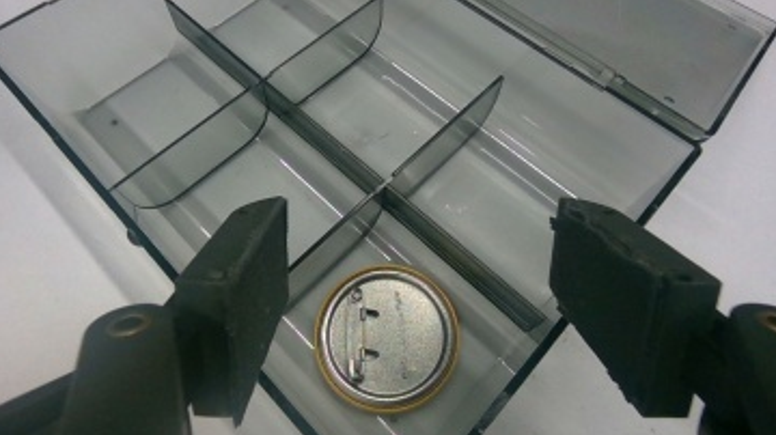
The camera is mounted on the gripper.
Looking at the round pin badge, how wide is it (m)?
0.043
